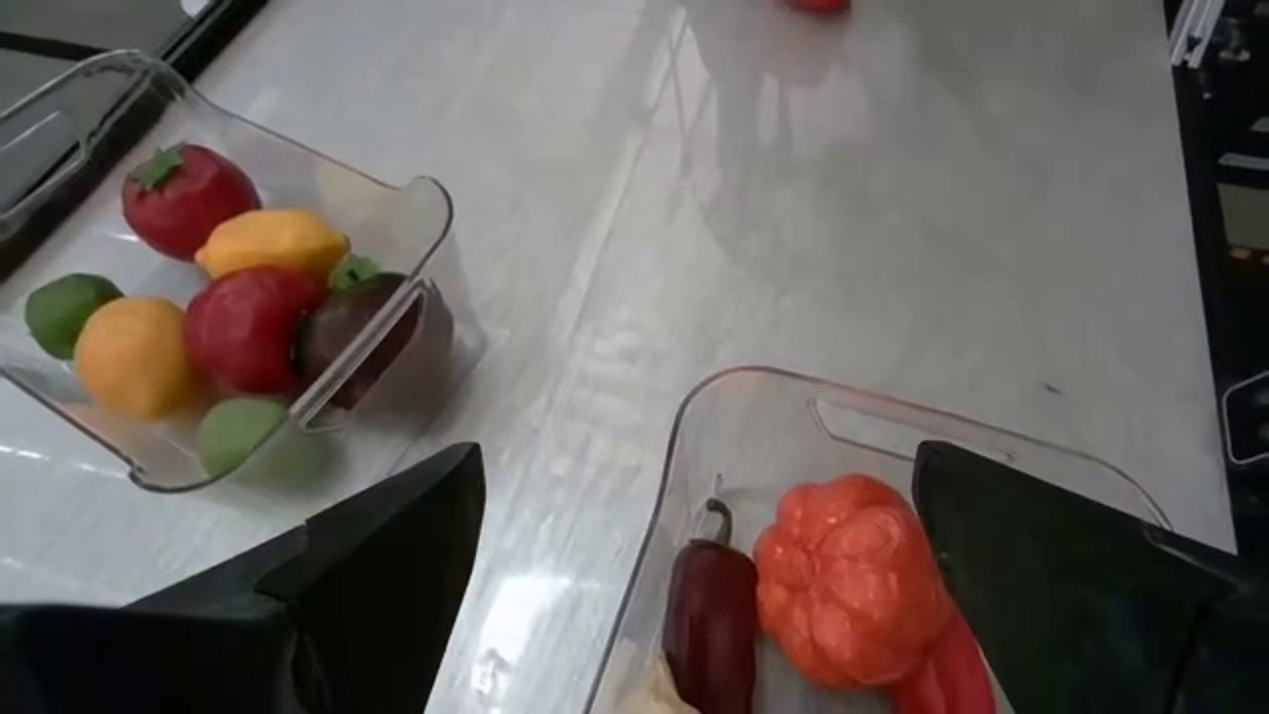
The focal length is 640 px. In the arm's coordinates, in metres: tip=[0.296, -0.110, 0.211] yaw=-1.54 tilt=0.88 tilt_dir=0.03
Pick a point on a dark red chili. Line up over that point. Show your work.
Dark red chili: at (708, 619)
Going straight down, the gripper lands at: (663, 638)
Gap right in the picture: about 0.018 m
Gap up in the picture: about 0.005 m
Picture right, in the arm's axes = (cos(yaw), sin(yaw)) = (cos(-1.54), sin(-1.54)) = (0.031, -1.000)
Picture up, in the arm's axes = (-sin(yaw), cos(yaw)) = (1.000, 0.031)
Move = gap right * picture right + gap up * picture up = 0.018 * (0.031, -1.000) + 0.005 * (1.000, 0.031) = (0.006, -0.018) m
Target = tip + move = (0.296, -0.110) + (0.006, -0.018) = (0.302, -0.128) m
Length of the move = sqrt(0.006^2 + (-0.018)^2) = 0.019 m
Lined up to begin with (within 0.02 m)? 0.019 < 0.02, so yes
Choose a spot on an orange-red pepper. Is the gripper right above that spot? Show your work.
Orange-red pepper: at (849, 576)
Going straight down, the gripper lands at: (663, 638)
Gap right in the picture: about 0.064 m
Gap up in the picture: about 0.012 m
Picture right, in the arm's axes = (cos(yaw), sin(yaw)) = (cos(-1.54), sin(-1.54)) = (0.031, -1.000)
Picture up, in the arm's axes = (-sin(yaw), cos(yaw)) = (1.000, 0.031)
Move = gap right * picture right + gap up * picture up = 0.064 * (0.031, -1.000) + 0.012 * (1.000, 0.031) = (0.014, -0.064) m
Target = tip + move = (0.296, -0.110) + (0.014, -0.064) = (0.310, -0.174) m
Length of the move = sqrt(0.014^2 + (-0.064)^2) = 0.066 m
Lined up (within 0.02 m)? 0.066 >= 0.02, so no
